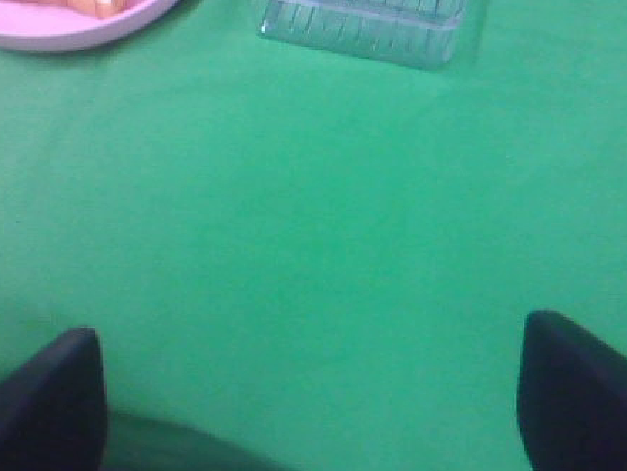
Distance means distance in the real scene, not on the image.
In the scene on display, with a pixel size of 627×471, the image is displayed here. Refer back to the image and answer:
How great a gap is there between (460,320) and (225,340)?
0.386 ft

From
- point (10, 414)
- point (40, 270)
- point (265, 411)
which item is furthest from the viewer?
point (40, 270)

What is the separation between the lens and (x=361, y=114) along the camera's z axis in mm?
417

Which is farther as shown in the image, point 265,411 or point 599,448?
point 265,411

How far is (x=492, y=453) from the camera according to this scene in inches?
13.14

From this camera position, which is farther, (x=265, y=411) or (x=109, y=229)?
(x=109, y=229)

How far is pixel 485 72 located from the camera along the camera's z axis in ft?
1.413

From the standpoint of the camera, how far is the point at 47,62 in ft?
1.435

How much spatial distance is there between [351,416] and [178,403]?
82 mm

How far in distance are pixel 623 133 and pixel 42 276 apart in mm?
331

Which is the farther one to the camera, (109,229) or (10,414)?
(109,229)

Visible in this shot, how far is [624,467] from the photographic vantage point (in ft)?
0.296

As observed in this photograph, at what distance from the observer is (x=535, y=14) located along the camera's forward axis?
45.0cm

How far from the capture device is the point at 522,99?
421 mm

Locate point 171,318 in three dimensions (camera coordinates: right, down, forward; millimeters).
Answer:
(-72, 42, 363)

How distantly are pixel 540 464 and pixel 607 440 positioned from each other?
24 mm

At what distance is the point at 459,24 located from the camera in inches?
17.63

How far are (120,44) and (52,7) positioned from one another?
54 millimetres

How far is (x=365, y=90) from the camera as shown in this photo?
0.426m

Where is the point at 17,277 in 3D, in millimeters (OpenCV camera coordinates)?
(-155, 22, 374)

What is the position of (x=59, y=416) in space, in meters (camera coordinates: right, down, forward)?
(-0.035, 0.025, 0.101)

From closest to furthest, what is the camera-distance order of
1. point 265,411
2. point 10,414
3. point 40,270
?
point 10,414 < point 265,411 < point 40,270

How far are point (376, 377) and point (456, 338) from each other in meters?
0.044
